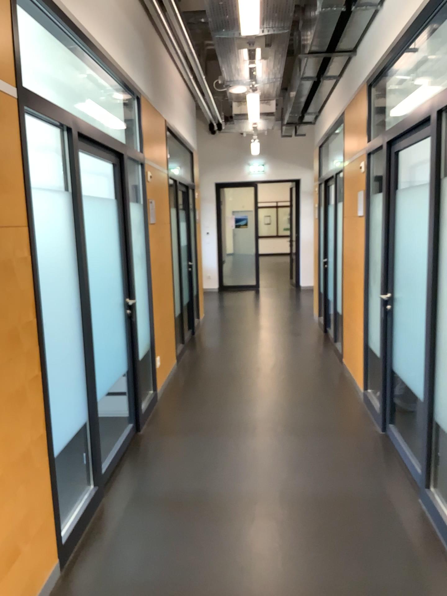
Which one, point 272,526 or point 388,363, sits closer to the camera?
point 272,526

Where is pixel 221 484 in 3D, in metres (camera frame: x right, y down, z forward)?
(-0.01, 1.15, 2.98)

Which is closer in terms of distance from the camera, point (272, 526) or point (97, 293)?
point (272, 526)

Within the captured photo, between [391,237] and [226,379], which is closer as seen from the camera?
[391,237]

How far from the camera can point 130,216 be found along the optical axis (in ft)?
11.7

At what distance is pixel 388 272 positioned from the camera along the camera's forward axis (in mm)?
3727

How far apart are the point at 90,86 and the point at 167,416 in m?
2.96

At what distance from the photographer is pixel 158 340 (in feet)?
16.0

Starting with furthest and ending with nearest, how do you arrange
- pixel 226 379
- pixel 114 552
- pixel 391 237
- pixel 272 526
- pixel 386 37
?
pixel 226 379 > pixel 391 237 > pixel 386 37 > pixel 272 526 > pixel 114 552

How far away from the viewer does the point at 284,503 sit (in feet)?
9.06

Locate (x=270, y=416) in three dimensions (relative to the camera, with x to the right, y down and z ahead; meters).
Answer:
(0.38, 1.00, 3.97)

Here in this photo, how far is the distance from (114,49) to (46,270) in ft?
6.14

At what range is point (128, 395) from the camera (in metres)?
3.73

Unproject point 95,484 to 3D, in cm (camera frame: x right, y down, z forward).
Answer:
(-72, 109, 283)

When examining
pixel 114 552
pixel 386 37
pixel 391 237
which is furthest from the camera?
pixel 391 237

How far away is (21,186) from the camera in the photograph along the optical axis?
1.94 metres

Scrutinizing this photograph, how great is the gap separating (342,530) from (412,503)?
1.64 ft

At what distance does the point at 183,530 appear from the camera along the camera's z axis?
2.54 metres

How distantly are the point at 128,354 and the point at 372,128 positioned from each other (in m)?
2.44

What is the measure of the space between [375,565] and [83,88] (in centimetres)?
417

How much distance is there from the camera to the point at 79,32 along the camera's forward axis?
2.74 metres

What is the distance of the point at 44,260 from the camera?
231 cm

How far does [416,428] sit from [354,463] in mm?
487
